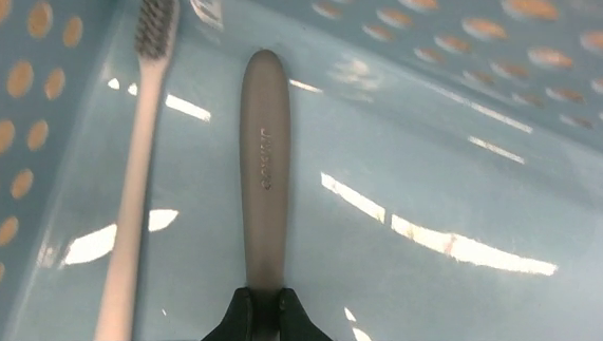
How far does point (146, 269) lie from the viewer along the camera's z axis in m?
0.148

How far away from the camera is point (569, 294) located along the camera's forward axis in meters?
0.158

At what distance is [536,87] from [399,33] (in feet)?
0.114

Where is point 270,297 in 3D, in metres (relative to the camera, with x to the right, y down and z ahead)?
(-0.009, 0.038, 0.137)

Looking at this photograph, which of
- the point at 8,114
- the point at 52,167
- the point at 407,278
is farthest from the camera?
the point at 407,278

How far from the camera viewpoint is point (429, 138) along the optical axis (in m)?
0.146

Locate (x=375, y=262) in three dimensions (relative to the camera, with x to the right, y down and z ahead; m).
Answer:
(0.024, 0.030, 0.152)

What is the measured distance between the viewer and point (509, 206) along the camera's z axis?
0.151 metres

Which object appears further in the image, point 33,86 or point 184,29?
point 184,29

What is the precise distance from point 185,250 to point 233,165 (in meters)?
0.033

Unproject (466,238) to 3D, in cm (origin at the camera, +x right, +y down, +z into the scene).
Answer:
(5.4, 2.2, 15.3)

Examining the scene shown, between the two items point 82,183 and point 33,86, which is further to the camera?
point 82,183

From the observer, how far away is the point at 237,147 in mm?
143

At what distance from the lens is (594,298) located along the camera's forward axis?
158mm

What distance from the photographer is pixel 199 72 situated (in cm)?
13.9

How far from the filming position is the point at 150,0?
0.128 meters

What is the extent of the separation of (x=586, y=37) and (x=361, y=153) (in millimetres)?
75

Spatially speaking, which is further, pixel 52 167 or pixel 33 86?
pixel 52 167

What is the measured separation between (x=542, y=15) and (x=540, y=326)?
120 millimetres

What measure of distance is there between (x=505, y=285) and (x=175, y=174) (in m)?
0.115

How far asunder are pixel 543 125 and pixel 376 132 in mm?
50

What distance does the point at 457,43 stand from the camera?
0.106 meters

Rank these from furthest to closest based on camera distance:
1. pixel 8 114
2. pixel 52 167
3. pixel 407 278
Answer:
1. pixel 407 278
2. pixel 52 167
3. pixel 8 114
